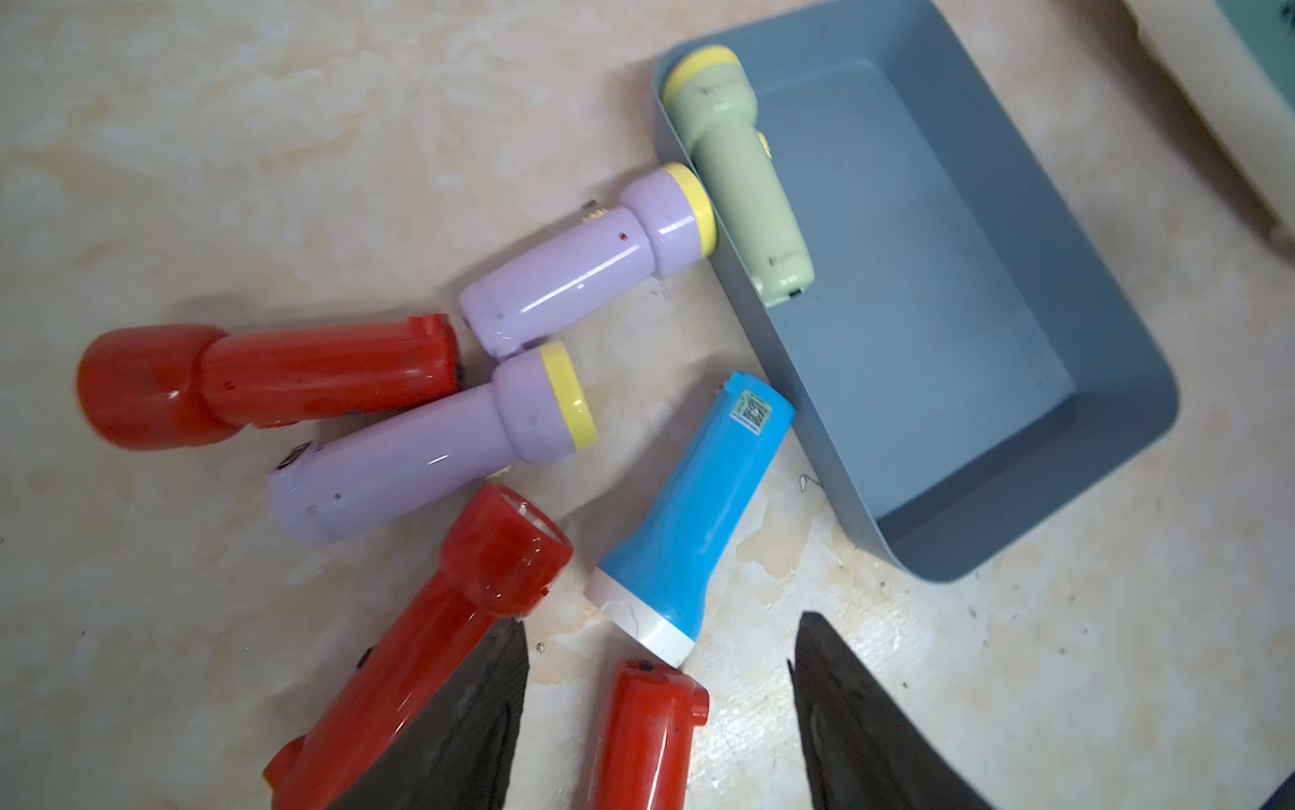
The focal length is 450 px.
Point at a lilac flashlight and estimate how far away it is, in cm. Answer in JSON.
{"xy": [654, 234], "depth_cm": 20.6}
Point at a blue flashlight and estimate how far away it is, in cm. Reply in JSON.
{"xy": [649, 580], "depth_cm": 16.6}
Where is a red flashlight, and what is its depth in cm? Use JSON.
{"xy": [173, 386], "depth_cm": 16.4}
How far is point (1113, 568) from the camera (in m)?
0.243
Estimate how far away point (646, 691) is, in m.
0.172
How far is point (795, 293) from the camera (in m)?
0.229
